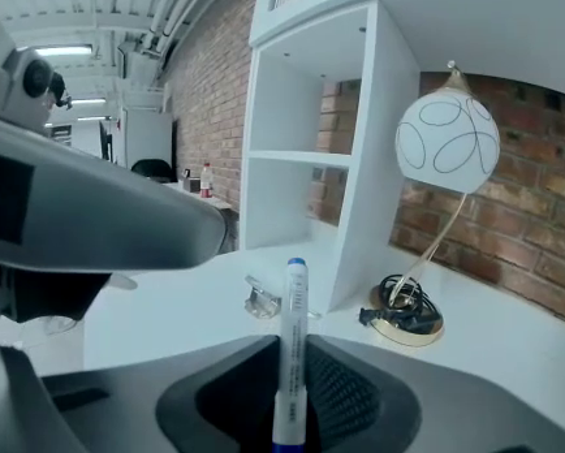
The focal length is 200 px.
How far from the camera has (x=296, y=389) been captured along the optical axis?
0.298ft

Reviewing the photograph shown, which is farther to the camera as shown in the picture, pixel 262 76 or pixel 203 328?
pixel 262 76

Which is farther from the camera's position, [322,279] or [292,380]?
[322,279]

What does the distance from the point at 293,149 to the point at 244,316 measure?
413 mm

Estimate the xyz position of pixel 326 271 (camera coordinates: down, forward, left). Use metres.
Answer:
(0.104, 0.438, -0.101)

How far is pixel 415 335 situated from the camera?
233 mm

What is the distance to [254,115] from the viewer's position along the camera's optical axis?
40.0cm

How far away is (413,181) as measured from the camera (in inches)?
17.08

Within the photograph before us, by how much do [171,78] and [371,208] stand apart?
129.17 inches

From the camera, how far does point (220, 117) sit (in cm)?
116.5

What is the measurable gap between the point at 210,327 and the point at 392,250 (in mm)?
419

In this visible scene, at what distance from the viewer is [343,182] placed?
59.4 centimetres

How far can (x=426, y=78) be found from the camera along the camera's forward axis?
0.351 m

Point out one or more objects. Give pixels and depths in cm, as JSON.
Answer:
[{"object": "blue marker", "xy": [293, 329], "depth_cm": 10.7}]

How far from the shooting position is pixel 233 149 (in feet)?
3.548

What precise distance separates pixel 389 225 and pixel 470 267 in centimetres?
23.2

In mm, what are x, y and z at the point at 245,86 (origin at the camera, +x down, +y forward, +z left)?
(-744, 925, 203)

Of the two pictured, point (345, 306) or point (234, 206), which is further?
point (234, 206)
